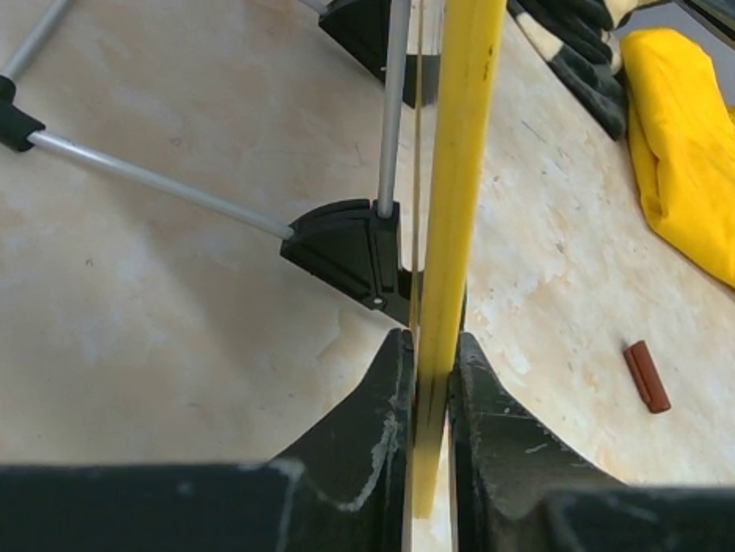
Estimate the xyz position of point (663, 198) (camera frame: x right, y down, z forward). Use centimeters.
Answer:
(23.0, -6.0, 50.4)

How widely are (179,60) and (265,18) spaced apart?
2.70 inches

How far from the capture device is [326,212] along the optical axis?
0.233 meters

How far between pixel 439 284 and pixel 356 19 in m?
0.253

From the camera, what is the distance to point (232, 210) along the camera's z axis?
24.7cm

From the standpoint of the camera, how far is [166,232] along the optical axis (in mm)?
227

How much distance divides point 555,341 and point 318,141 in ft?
0.506

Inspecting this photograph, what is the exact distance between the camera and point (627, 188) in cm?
51.5

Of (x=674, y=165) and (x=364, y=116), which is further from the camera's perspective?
(x=674, y=165)

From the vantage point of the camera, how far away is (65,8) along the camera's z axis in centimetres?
24.7

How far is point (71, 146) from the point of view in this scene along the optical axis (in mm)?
217

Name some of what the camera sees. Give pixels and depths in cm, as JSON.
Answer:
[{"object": "yellow cloth", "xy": [723, 188], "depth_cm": 54.0}]

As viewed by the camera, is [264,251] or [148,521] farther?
[264,251]

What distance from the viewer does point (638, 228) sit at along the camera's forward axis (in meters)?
0.491

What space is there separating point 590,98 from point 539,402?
0.340 metres

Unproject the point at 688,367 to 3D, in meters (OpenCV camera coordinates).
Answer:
(0.209, 0.060, 0.423)

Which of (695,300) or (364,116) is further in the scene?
(695,300)

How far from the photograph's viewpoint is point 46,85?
22.6 centimetres
